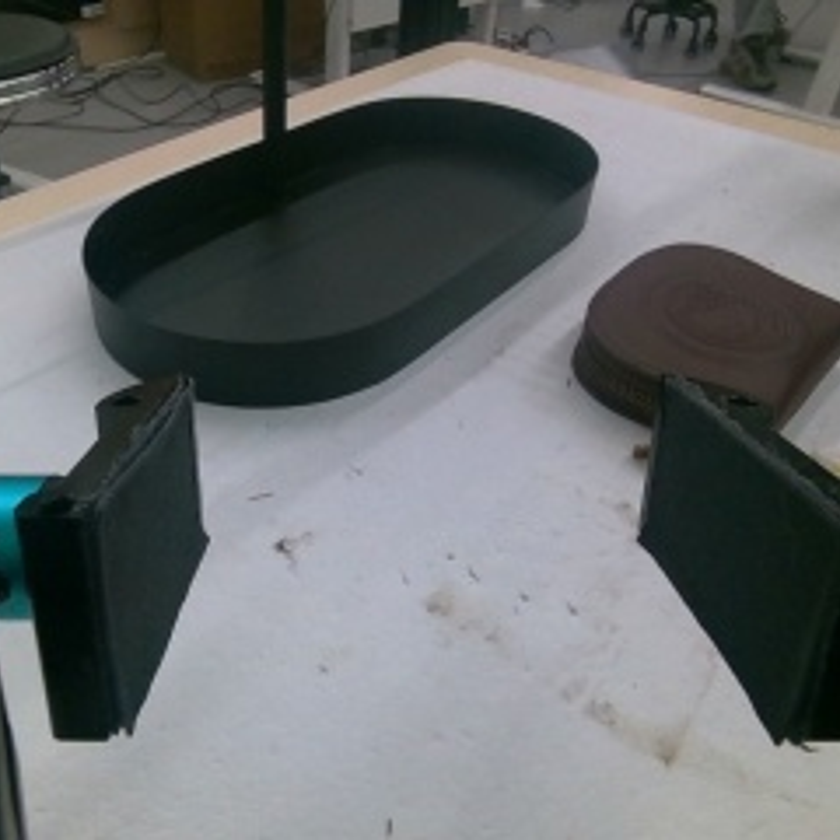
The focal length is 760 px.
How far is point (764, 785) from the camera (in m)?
0.180
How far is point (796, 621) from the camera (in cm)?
7.7
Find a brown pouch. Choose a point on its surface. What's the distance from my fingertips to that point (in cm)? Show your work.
Where the fingertips would meet: pixel (426, 462), depth ≈ 11.2 cm
Brown pouch: pixel (698, 316), depth ≈ 29.3 cm
Ahead = object depth - fingertip depth = 29.3 - 11.2 = 18.1 cm
Right of the fingertips ≈ 12.3 cm
Down from the fingertips ≈ -4.6 cm
Distance = √(ahead² + right² + down²) = √(18.1² + 12.3² + (-4.6)²) = 22.4 cm
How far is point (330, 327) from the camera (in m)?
0.322
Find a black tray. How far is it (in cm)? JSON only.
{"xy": [299, 260], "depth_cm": 36.6}
